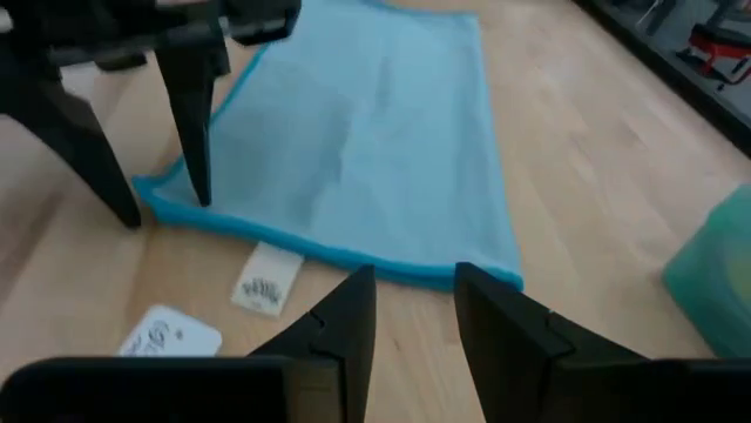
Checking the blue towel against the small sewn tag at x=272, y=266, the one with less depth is the small sewn tag.
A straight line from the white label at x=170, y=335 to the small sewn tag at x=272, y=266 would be 5 cm long.
